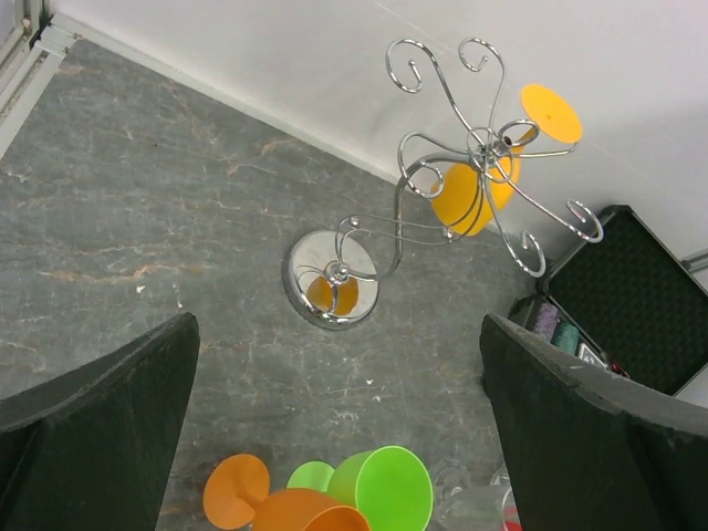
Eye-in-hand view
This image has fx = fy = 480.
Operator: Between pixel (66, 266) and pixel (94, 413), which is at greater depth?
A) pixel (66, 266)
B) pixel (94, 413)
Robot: A)
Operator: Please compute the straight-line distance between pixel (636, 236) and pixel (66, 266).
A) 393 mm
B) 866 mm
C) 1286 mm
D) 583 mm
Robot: B)
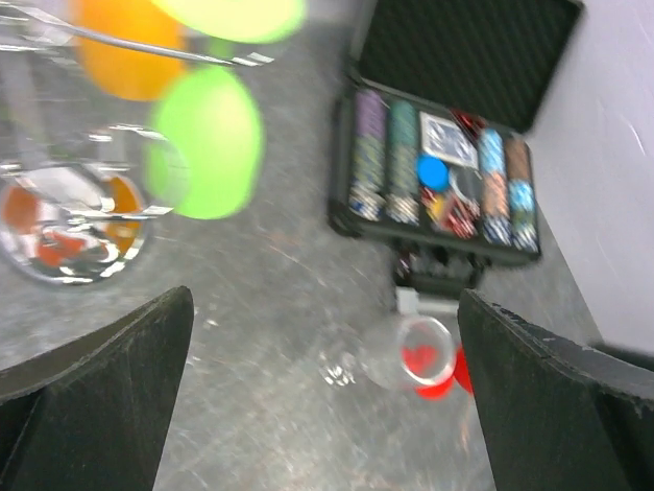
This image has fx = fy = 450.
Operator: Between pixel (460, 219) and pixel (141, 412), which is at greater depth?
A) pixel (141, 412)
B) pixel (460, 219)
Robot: B)
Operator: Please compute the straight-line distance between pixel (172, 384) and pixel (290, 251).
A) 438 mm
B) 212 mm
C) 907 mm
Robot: A)
